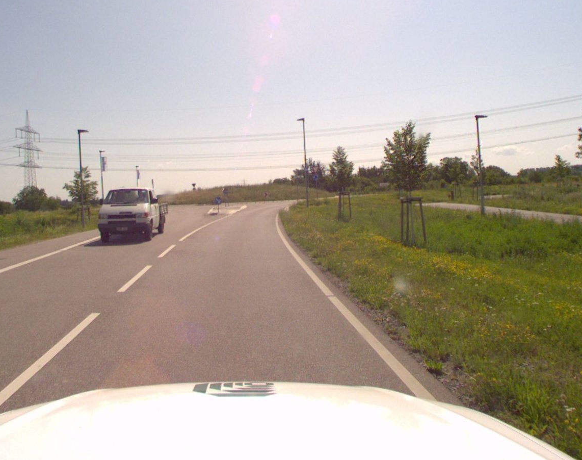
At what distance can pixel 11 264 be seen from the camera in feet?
37.1

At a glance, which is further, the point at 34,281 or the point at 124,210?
the point at 124,210

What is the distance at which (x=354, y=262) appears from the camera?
31.1 ft

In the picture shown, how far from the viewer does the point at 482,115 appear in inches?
1037

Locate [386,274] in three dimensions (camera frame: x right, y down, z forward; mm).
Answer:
(1487, 686, 8397)

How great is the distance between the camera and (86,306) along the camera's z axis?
6.77m

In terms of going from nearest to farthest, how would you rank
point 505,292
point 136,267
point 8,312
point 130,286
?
point 8,312 → point 505,292 → point 130,286 → point 136,267

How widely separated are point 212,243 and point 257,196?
43.5 m

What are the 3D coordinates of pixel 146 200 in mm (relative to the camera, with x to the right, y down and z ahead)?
(-5470, -1091, 17922)

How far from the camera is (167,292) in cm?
775

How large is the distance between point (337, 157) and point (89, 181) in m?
15.7

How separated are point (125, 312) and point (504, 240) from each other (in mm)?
12673

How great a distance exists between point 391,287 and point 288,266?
334cm

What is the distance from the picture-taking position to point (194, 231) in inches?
814

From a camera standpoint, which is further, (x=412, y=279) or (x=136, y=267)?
(x=136, y=267)

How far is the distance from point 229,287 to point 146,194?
1187 centimetres

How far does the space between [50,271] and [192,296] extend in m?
4.67

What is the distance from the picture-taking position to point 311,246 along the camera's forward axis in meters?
13.5

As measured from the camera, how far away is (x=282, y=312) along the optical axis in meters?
6.53

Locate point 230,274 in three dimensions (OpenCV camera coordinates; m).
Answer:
(-1.20, 0.82, 9.45)

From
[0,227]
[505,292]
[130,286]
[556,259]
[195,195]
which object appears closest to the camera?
[505,292]

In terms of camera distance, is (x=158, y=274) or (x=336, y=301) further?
(x=158, y=274)

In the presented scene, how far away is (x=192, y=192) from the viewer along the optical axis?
65.5 m
